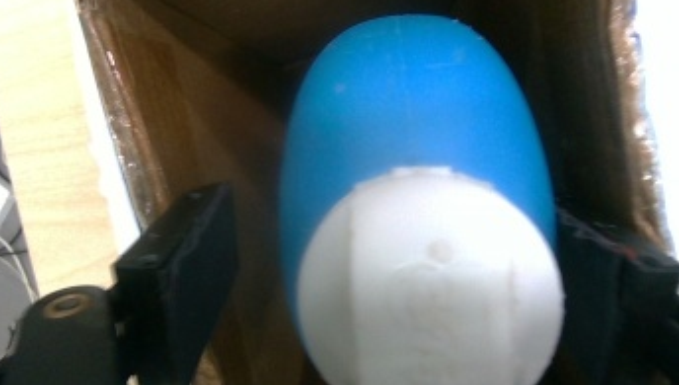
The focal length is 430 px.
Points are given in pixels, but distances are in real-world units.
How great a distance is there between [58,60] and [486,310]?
32.6 cm

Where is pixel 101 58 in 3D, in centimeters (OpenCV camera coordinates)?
(-4.9, -2.7, 8.5)

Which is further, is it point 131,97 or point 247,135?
point 247,135

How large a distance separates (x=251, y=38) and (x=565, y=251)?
5.06 inches

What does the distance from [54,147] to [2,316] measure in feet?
3.586

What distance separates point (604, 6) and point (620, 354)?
0.192 feet

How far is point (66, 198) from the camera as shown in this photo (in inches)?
11.68

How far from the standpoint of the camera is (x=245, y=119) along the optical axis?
0.154m

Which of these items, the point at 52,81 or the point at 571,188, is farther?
the point at 52,81

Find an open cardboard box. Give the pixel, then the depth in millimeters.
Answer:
(200,93), 124 millimeters

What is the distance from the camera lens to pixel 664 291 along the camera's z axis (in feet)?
0.213

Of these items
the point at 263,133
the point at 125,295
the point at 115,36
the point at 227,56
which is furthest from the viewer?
the point at 263,133

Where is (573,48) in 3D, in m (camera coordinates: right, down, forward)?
(0.047, -0.029, 0.086)

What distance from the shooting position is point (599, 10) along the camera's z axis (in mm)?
75

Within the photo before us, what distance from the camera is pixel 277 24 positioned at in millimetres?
150

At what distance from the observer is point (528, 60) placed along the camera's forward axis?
0.111m

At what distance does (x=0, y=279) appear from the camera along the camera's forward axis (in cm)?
107.1

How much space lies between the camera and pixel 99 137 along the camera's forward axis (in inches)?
10.79
